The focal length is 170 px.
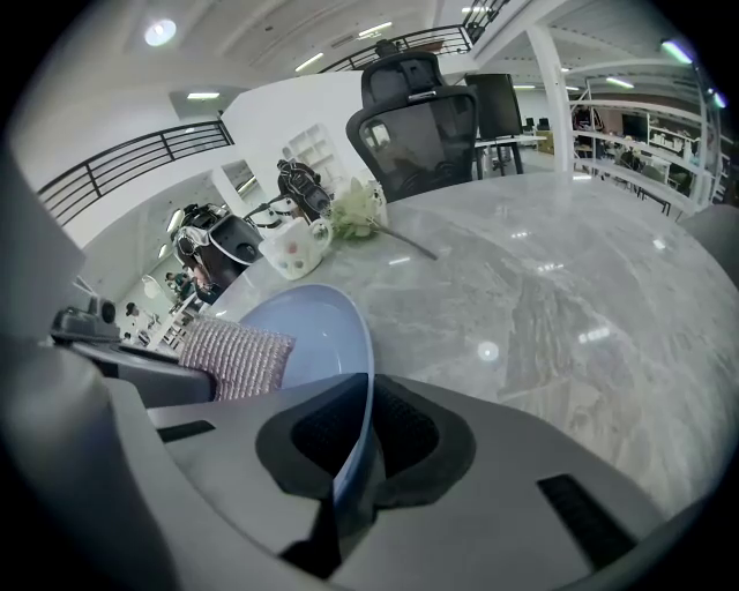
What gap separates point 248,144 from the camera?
262.6cm

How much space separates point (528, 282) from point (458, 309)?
0.232 feet

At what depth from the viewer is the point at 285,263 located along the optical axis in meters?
0.287

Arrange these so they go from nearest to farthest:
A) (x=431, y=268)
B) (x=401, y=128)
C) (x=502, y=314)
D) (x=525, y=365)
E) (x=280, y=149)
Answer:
1. (x=525, y=365)
2. (x=502, y=314)
3. (x=431, y=268)
4. (x=401, y=128)
5. (x=280, y=149)

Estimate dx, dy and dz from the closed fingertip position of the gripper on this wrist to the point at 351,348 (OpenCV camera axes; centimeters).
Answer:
(-1.0, -0.3, 3.6)

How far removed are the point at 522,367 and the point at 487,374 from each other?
0.024m

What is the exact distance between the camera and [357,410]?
0.090m

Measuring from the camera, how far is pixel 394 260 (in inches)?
9.20

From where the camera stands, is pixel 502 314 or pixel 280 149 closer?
pixel 502 314

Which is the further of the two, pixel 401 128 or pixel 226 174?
pixel 226 174

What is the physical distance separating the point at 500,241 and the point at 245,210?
4.571 meters

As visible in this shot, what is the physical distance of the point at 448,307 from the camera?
146 millimetres

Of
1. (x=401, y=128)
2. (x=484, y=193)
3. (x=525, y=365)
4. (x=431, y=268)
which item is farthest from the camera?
(x=401, y=128)

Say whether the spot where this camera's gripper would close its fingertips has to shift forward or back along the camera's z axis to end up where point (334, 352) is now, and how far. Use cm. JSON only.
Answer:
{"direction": "forward", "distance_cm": 4.4}

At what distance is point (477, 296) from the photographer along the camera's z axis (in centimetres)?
14.1

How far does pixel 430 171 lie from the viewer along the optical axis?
23.61 inches

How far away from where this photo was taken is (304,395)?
72 millimetres

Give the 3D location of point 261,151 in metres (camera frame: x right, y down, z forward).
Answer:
(-2.306, -2.871, 2.733)

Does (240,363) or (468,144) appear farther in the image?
(468,144)

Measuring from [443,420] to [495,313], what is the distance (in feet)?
0.338

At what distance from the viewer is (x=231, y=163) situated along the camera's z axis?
270.5 cm

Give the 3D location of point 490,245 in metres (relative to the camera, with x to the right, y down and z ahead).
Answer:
(0.138, -0.051, 0.179)

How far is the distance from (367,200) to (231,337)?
29.8cm

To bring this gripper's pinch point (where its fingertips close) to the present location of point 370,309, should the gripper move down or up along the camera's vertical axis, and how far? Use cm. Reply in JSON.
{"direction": "up", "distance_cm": 3.1}

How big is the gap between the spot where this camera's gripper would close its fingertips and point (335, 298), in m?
0.084

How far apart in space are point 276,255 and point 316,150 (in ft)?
11.911

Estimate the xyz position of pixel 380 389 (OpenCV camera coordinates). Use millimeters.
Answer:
(5, 59, 94)
